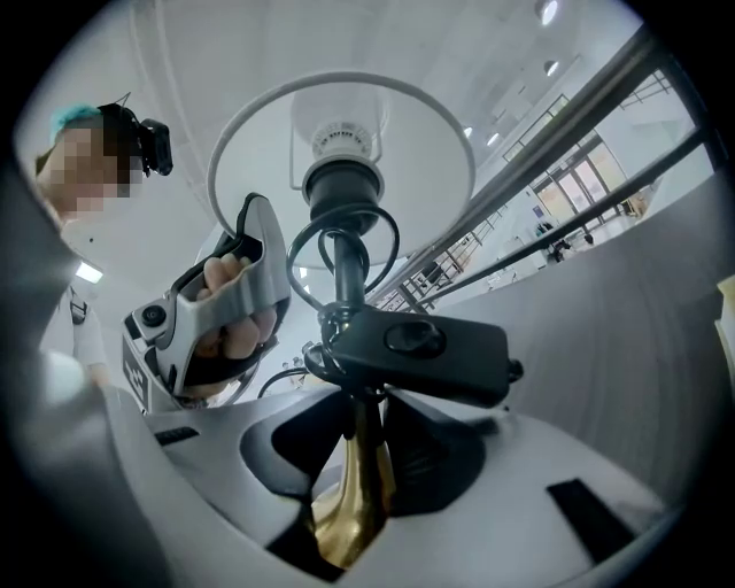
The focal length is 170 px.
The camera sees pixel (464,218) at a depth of 21.0 inches.
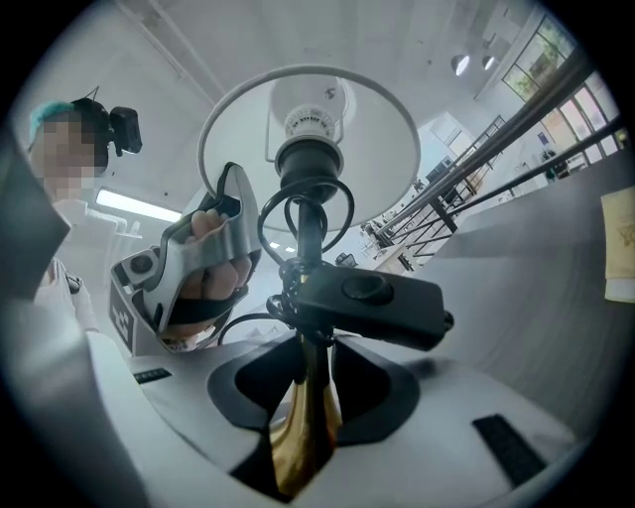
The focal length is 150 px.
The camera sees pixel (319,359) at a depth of 3.4 inches.
